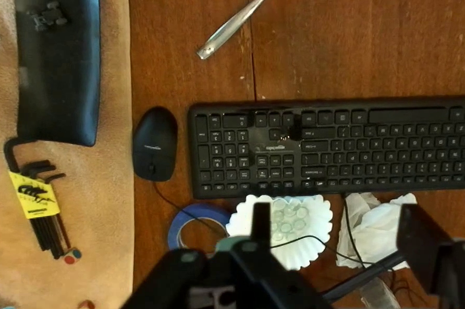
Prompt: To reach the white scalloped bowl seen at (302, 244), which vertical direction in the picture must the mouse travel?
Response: down

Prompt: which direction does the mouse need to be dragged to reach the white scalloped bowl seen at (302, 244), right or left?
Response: right

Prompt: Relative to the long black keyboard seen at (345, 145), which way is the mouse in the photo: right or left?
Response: left

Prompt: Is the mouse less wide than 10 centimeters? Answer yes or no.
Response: yes

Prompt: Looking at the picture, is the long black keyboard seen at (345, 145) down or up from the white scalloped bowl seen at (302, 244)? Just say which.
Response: up

